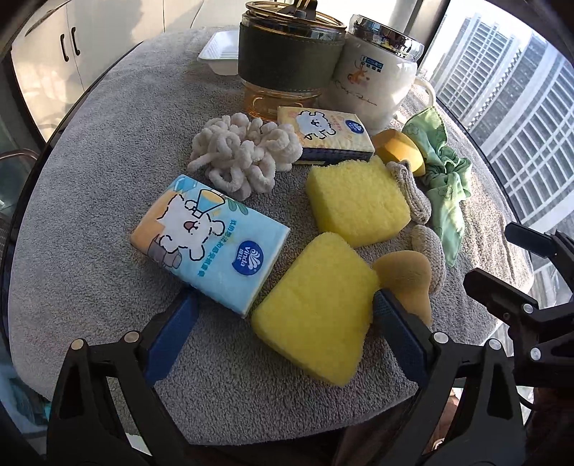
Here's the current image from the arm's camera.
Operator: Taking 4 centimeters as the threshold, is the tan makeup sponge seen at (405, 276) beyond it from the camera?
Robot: yes
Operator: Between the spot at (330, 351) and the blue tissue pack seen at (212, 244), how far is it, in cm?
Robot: 7.6 centimeters
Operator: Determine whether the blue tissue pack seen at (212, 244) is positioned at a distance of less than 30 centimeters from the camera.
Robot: yes
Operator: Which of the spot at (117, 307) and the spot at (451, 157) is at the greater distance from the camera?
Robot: the spot at (451, 157)
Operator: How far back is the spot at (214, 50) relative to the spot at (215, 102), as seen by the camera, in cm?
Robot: 4.5 centimeters
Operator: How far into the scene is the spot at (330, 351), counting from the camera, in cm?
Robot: 8.9 centimeters
